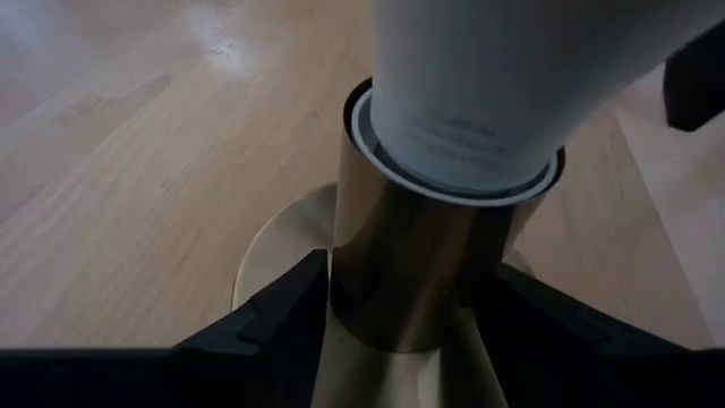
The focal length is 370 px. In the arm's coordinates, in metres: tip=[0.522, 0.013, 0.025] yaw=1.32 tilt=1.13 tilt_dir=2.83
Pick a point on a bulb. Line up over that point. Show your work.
Bulb: pixel (476, 78)
Going straight down, the gripper lands at: (383, 318)
Error right in the image ≈ -0.004 m
Error up in the image ≈ -0.017 m, after correcting for the viewing angle (in raw pixels, the point is above the landing spot)
Image right, in the arm's axes = (cos(yaw), sin(yaw)) = (cos(1.32), sin(1.32)) = (0.248, 0.969)
Image up, in the arm's axes = (-sin(yaw), cos(yaw)) = (-0.969, 0.248)
Move = error right × image right + error up × image up = -0.004 × (0.248, 0.969) + (-0.017) × (-0.969, 0.248) = (0.015, -0.008) m
Goal = tip + move = (0.522, 0.013) + (0.015, -0.008) = (0.537, 0.005) m
Length of the move = √(0.015² + (-0.008)²) = 0.017 m
Lined up before the move (within 0.02 m)? 0.017 < 0.02, so yes
